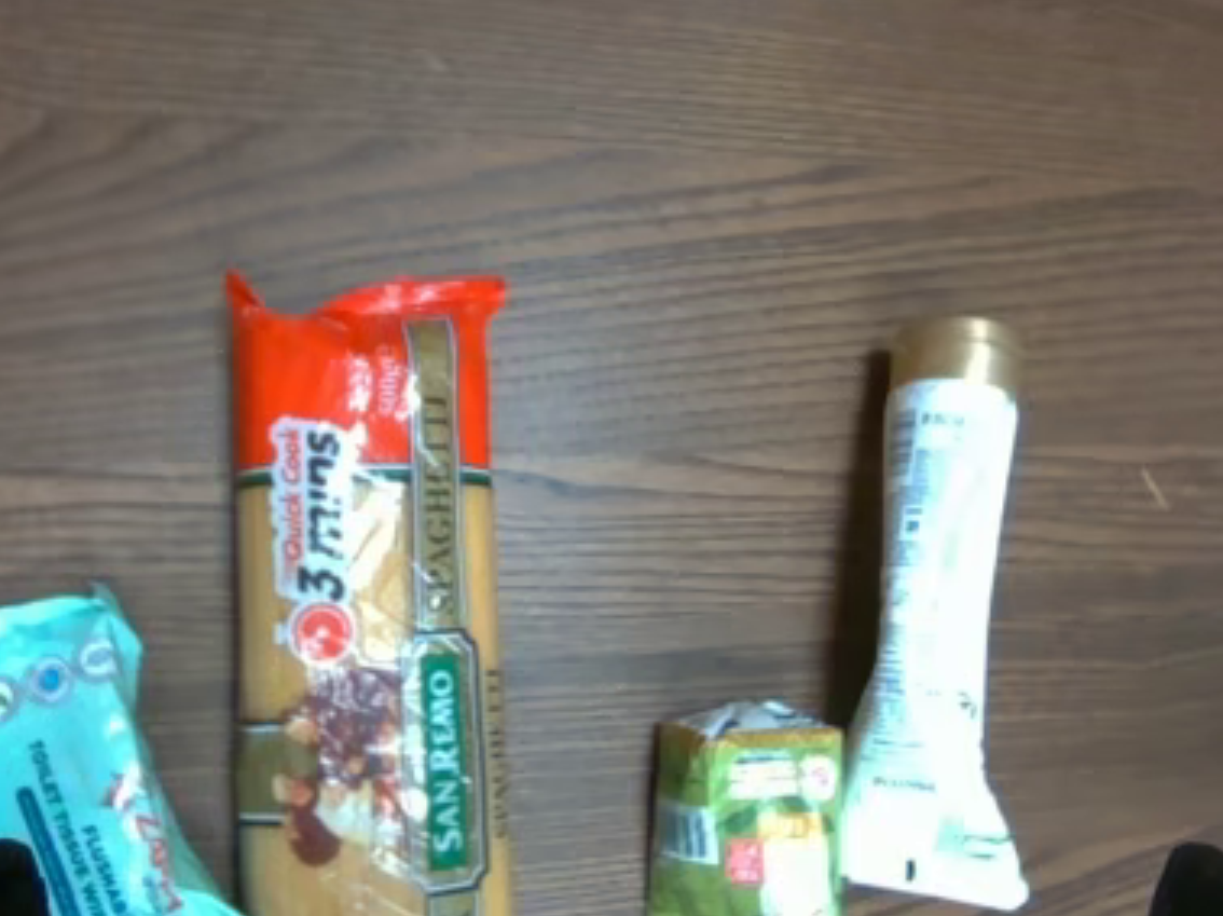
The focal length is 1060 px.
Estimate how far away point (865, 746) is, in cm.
36.5
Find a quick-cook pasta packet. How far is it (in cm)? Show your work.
Pixel: (370, 671)
Edge pixels: (241, 695), (500, 689)
Size in pixels = √((500 − 241)² + (695 − 689)²) = 259 px
Real size ≈ 7.9 cm
Depth = focal length × real size ÷ size in pixels = 1060 × 7.9 ÷ 259 = 32.3 cm
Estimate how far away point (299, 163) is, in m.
0.369
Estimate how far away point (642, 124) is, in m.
0.406
